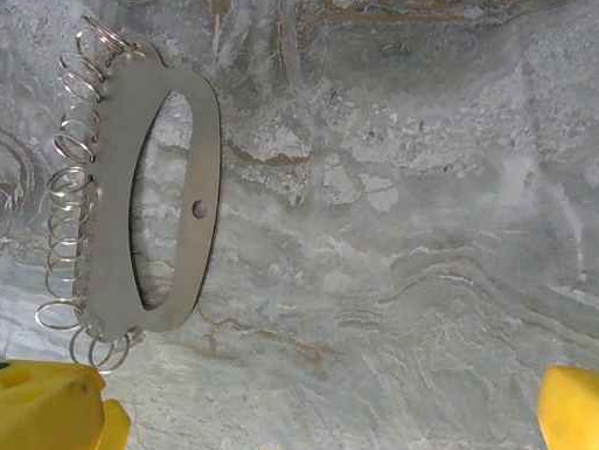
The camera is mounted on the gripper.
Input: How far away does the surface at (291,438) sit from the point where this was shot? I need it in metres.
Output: about 0.188m
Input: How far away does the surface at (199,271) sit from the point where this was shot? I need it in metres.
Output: about 0.208m
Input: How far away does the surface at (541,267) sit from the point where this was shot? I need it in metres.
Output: about 0.143m
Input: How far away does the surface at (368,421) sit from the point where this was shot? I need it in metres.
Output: about 0.172m
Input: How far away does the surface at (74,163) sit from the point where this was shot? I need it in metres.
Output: about 0.247m
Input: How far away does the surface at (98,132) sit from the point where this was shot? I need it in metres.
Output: about 0.238m
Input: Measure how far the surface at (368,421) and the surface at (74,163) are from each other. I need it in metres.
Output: about 0.197m
